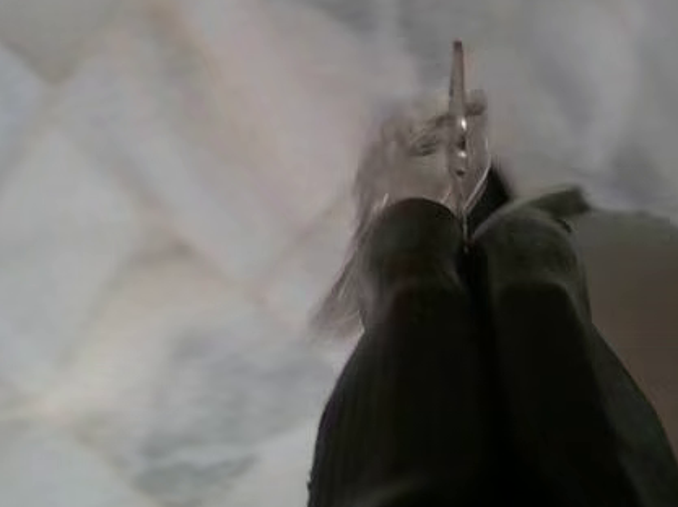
[request] From the camera, how far is the pale marble floor at x=135, y=236? Round it.
[reply] 65 centimeters
[request] What is the distance between the camera and the spot at x=244, y=145? Round it.
[reply] 62 centimeters
[request] Which is at less depth: the spot at x=574, y=329 or the spot at x=521, y=33?
[reply] the spot at x=574, y=329
